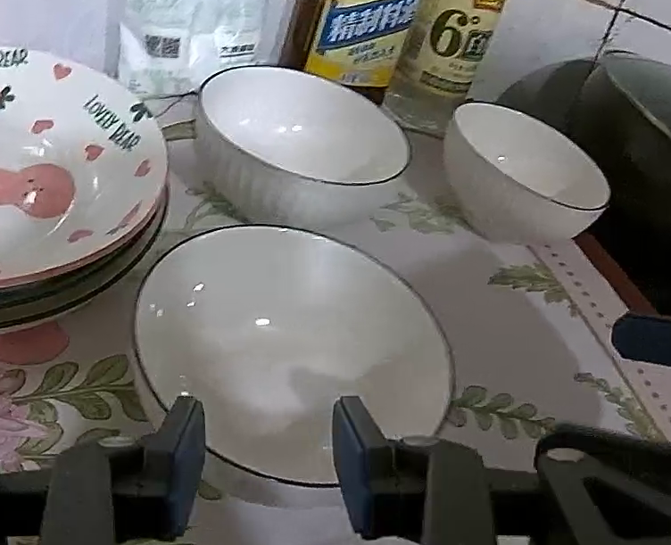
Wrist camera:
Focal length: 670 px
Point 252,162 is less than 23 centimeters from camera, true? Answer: no
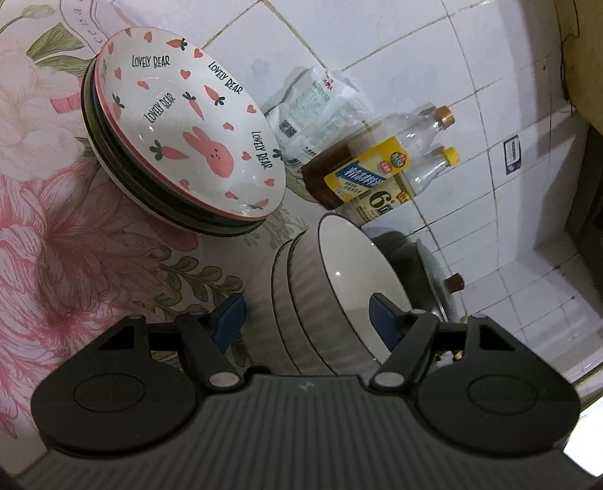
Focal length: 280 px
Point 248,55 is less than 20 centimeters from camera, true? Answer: no
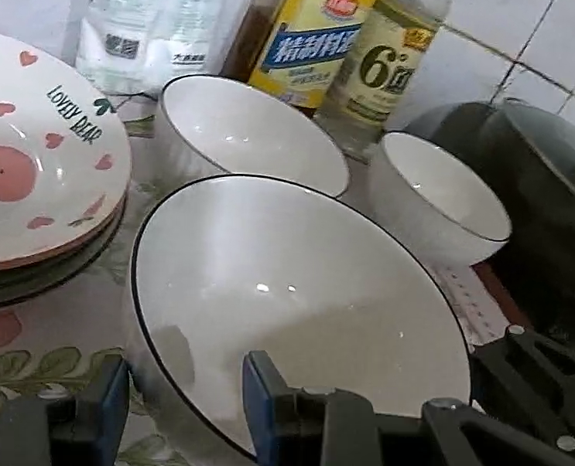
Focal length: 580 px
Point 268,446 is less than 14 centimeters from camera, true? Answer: yes
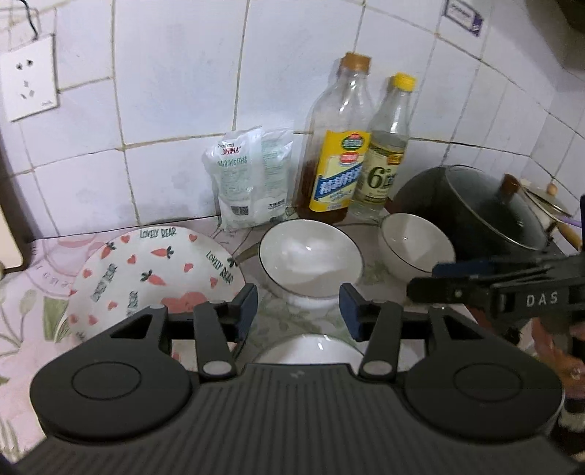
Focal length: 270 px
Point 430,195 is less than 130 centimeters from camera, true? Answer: yes
